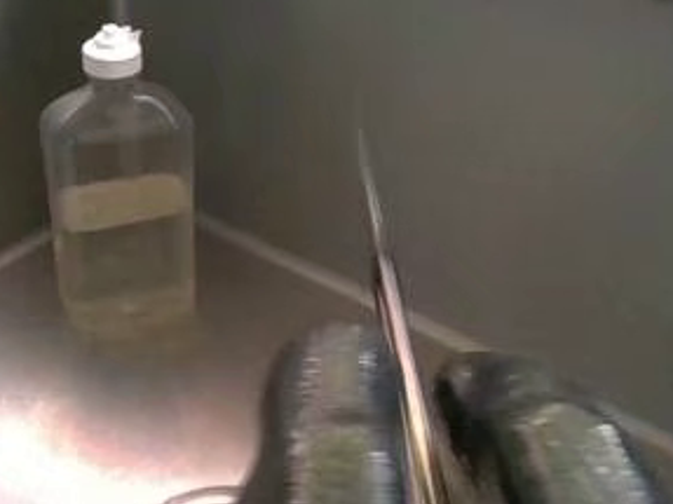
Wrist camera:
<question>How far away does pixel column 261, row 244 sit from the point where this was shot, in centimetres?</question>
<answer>61.0</answer>
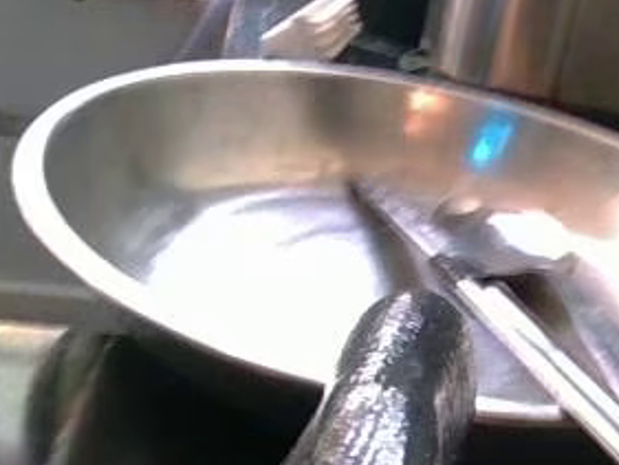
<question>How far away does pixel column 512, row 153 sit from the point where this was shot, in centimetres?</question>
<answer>27.5</answer>
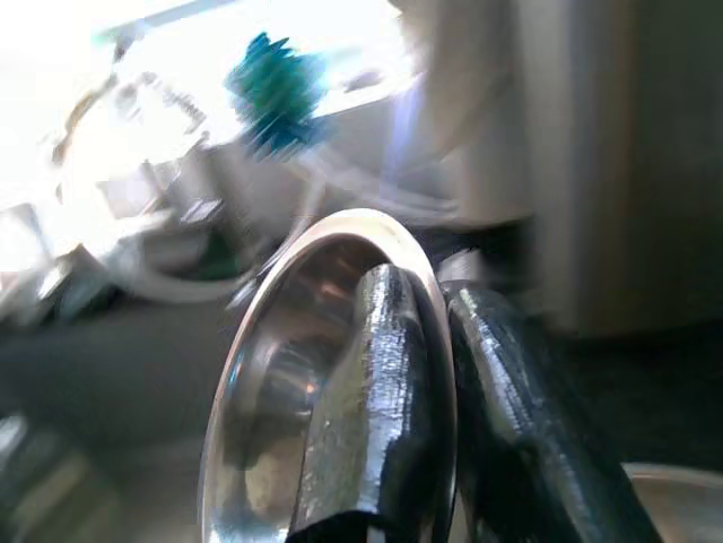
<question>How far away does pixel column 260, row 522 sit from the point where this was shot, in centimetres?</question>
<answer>14.2</answer>
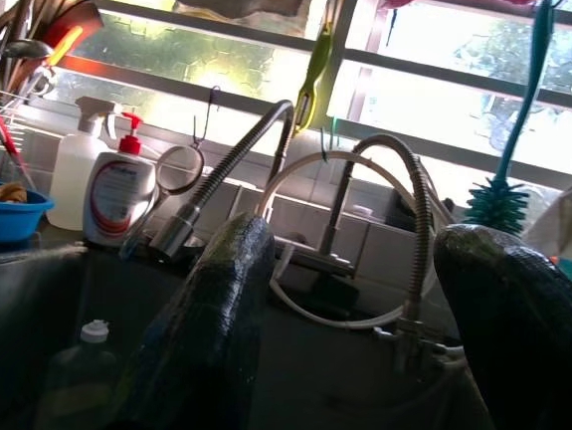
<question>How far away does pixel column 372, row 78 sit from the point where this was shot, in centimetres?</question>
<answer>58.5</answer>
